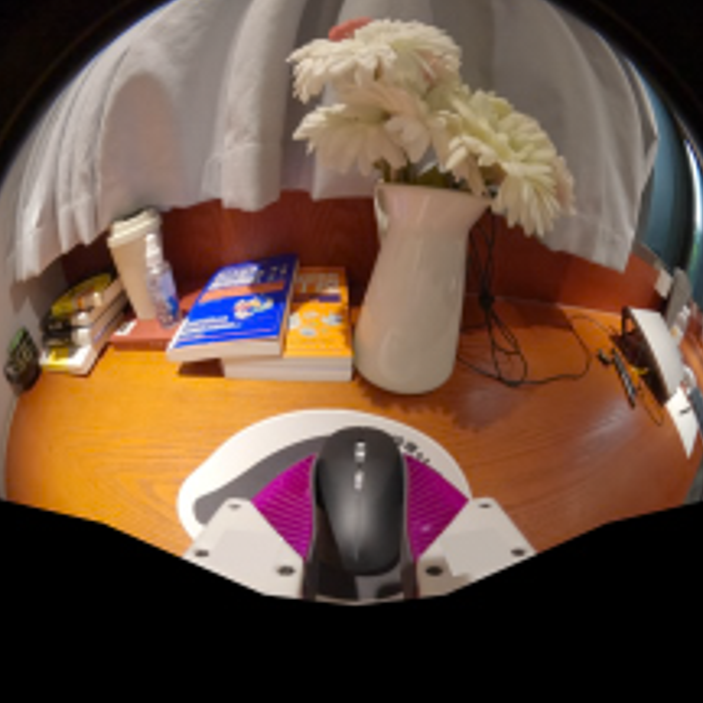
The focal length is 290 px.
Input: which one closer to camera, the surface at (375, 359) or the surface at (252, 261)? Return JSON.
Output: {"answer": "surface at (375, 359)"}
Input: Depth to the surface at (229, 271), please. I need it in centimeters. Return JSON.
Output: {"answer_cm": 41.8}
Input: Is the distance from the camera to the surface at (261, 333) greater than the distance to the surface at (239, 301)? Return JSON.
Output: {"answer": false}
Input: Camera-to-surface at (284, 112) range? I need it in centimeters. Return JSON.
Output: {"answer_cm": 22.4}
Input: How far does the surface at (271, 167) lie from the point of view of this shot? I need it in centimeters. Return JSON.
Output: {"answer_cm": 23.2}
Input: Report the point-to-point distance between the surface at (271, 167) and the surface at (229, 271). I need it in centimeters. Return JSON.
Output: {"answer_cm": 22.6}
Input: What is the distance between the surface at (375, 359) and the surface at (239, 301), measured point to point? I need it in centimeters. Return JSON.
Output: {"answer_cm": 19.1}
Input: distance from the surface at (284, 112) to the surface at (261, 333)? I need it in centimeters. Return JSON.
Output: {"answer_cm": 25.7}
